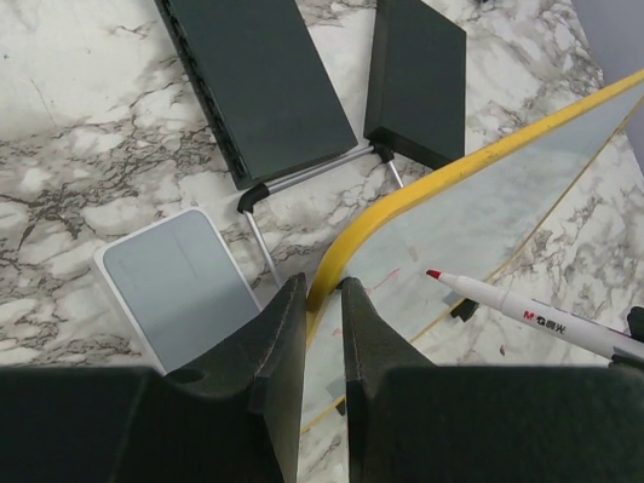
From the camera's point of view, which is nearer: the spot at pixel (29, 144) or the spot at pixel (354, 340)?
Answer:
the spot at pixel (354, 340)
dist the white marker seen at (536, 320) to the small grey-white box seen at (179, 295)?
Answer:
7.6 inches
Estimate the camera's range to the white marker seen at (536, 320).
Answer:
6.7 inches
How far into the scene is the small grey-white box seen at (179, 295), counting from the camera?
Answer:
10.9 inches
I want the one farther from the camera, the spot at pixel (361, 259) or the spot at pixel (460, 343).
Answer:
the spot at pixel (460, 343)
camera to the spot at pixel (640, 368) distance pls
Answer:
5.7 inches
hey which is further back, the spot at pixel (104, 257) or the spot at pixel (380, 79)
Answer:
the spot at pixel (380, 79)
